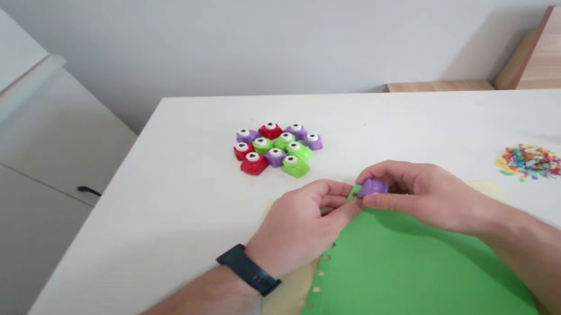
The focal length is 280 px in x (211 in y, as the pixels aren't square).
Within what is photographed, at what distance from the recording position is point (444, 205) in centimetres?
21.5

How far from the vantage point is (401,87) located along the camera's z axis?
97.9 cm

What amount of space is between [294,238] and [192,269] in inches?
4.86

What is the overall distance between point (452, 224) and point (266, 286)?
173 mm

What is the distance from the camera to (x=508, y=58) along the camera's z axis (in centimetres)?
80.4

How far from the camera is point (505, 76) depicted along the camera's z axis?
834mm

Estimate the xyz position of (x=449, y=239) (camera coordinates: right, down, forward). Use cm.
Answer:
(18.4, 12.0, 27.0)

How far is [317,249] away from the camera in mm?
244

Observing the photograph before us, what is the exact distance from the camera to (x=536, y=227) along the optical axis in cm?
18.4

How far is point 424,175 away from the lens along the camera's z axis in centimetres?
24.1

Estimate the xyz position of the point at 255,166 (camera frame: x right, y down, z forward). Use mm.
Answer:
(-30, 16, 396)

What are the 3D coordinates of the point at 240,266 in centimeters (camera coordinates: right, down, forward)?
(-3.0, 11.5, 23.5)

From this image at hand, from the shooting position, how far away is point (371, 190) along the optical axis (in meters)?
0.28

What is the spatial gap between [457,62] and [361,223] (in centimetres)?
94.1

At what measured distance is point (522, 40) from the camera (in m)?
0.75

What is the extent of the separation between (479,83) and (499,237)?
1057mm
